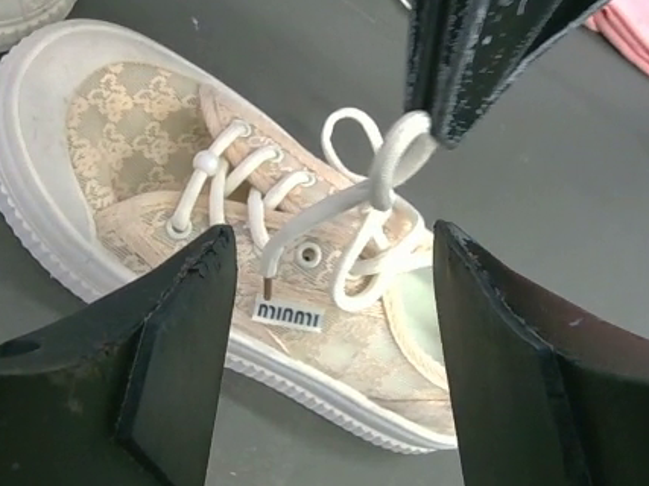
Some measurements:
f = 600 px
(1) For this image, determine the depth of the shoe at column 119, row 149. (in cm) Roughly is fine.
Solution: Somewhere near 22 cm.
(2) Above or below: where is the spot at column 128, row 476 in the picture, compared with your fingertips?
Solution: In the picture, the spot at column 128, row 476 is below the fingertips.
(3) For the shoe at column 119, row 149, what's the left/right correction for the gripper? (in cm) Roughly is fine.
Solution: Roughly 8 cm to the left for the shoe at column 119, row 149.
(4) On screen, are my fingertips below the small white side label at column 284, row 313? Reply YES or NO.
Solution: NO.
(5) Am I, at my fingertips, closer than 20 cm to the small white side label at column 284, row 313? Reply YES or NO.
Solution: YES
